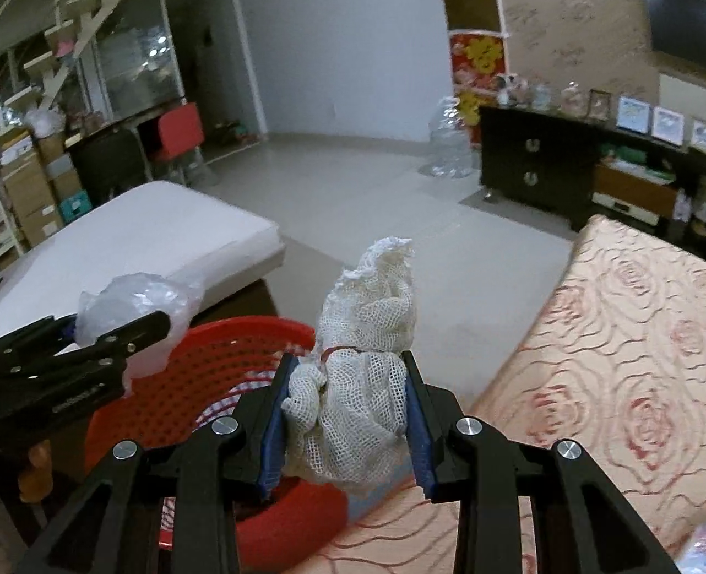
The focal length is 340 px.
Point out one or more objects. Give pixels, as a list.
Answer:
- mesh net [367, 387]
- cloth [653, 359]

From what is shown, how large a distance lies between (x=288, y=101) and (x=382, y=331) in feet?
10.81

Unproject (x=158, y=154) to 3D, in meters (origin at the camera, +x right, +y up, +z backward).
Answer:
(-1.340, 0.912, -1.946)

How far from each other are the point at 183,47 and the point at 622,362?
16.946 feet

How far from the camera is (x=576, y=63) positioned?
3.466 feet

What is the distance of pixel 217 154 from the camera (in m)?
3.40

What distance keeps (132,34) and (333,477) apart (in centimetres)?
382.2

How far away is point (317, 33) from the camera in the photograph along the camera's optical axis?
6.916 ft

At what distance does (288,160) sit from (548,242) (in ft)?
6.70

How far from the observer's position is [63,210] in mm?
1620

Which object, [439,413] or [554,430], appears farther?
[554,430]

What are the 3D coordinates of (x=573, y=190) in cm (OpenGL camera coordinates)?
(85.3, 36.9, -107.8)

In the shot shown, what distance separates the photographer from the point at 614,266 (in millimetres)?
355

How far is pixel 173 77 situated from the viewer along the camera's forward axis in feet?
8.46

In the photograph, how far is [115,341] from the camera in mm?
151

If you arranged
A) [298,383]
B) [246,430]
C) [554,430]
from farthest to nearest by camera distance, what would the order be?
[554,430] > [298,383] > [246,430]

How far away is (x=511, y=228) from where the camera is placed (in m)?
1.22

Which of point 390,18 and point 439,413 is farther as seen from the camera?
point 390,18
